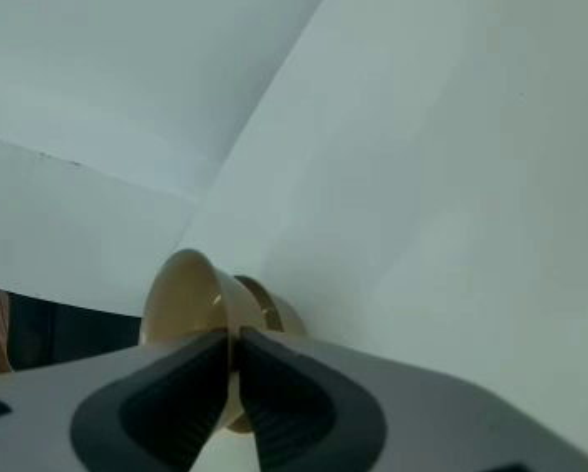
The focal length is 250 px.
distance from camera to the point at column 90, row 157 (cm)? 28 centimetres
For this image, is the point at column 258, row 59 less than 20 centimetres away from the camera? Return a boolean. false
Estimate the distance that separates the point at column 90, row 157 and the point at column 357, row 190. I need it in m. 0.36 metres
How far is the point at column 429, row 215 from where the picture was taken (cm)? 16 centimetres
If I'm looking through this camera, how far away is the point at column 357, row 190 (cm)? 20 centimetres
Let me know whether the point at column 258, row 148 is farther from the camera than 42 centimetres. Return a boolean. false
